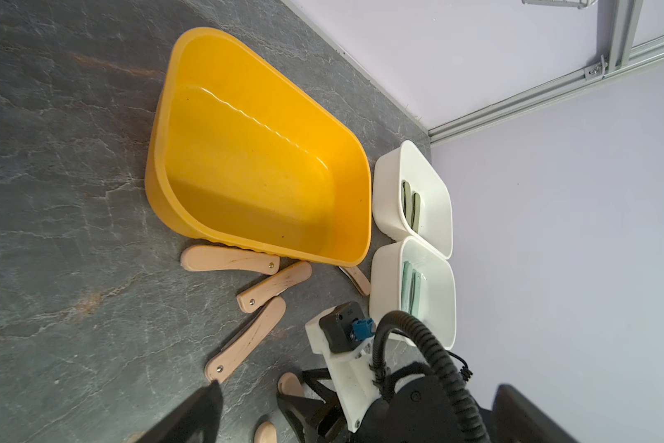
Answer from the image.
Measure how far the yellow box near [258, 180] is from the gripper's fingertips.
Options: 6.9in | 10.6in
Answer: 10.6in
